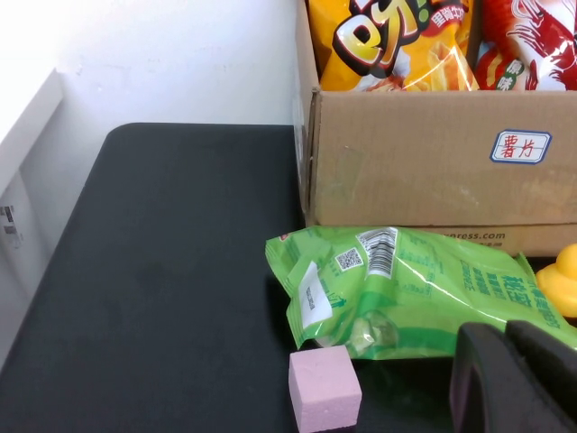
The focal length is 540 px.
For this image, determine the depth of the green packet at (407, 292). Round it.
Roughly 14 inches from the viewpoint.

How far into the scene is point (405, 306), counting from the camera? Round it.
The camera is 14 inches from point (405, 306).

How much distance separates the camera from point (377, 37)? Round it.
Somewhere near 18 inches.

Is point (528, 67) or is point (187, 357) the farther one from the camera?
Point (528, 67) is further away.

